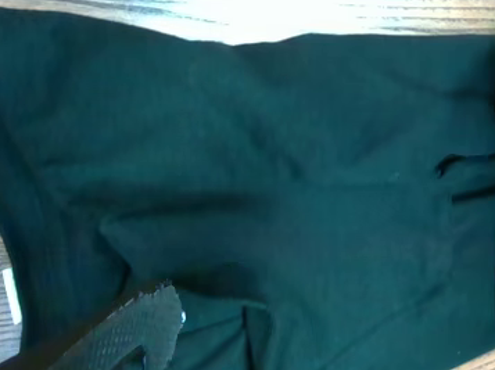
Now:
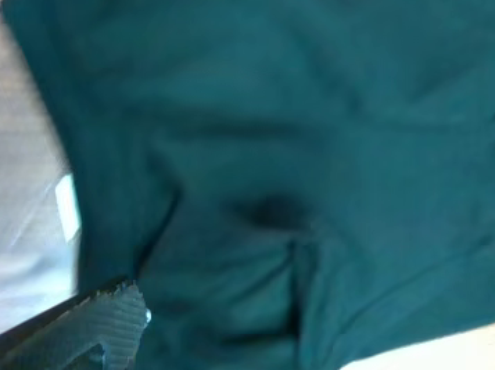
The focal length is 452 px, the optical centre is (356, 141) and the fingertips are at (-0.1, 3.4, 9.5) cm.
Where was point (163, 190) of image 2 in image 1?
[110, 271]
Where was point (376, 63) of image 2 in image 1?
[315, 130]
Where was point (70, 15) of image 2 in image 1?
[10, 112]
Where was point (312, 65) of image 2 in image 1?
[254, 137]
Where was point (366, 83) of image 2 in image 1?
[307, 151]
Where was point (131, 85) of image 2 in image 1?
[75, 172]
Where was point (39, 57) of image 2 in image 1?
out of view
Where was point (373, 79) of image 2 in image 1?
[313, 146]
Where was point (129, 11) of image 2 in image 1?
[71, 101]
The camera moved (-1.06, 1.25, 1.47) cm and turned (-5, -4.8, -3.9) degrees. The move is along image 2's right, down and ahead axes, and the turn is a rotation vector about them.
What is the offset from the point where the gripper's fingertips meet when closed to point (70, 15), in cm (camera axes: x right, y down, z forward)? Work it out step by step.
In image 1: (10, 112)
Lens distortion: small
Without the rotation = (10, 112) rotated by (5, 4.8, 3.9) degrees = (67, 54)
Shift in y = 54 - 15 = 39 px
Pixels from centre = 54 - 141 = -87 px
Depth = (focal length * move down - pixels from centre * move ahead) / shift = (452 * 1.25 - (-87) * 1.47) / 39 = (565 - (-127.89)) / 39 = 692.89 / 39 = 17.8 cm
Right of the camera = (x - centre x) * depth / focal length = (70 - 356) * 17.8 / 452 = -11.3 cm
Down from the camera = (y - centre y) * depth / focal length = (15 - 141) * 17.8 / 452 = -5.0 cm
From the fingertips = (right, down, depth) - fingertips = (-11.3, -5.0, 17.8) - (-0.1, 3.4, 9.5) = (-11.2, -8.4, 8.3) cm
Would the fingertips close on that exact spot? no
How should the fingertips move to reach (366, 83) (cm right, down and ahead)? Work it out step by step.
In image 1: (307, 151)
Lens distortion: small
Without the rotation = (307, 151) rotated by (5, 4.8, 3.9) degrees = (346, 110)
Shift in y = 110 - 83 = 27 px
Pixels from centre = 110 - 141 = -31 px
Depth = (focal length * move down - pixels from centre * move ahead) / shift = (452 * 1.25 - (-31) * 1.47) / 27 = (565 - (-45.57)) / 27 = 610.57 / 27 = 22.6 cm
Right of the camera = (x - centre x) * depth / focal length = (366 - 356) * 22.6 / 452 = 0.5 cm
Down from the camera = (y - centre y) * depth / focal length = (83 - 141) * 22.6 / 452 = -2.9 cm
From the fingertips = (right, down, depth) - fingertips = (0.5, -2.9, 22.6) - (-0.1, 3.4, 9.5) = (0.6, -6.3, 13.1) cm
Would the fingertips close on that exact spot? no
